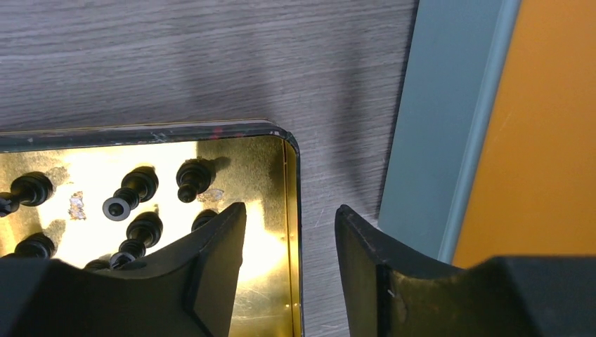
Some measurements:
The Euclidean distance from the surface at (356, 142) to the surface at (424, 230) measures 0.07 m.
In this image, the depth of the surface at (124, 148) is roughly 0.17 m.
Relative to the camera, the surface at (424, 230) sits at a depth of 0.15 m.
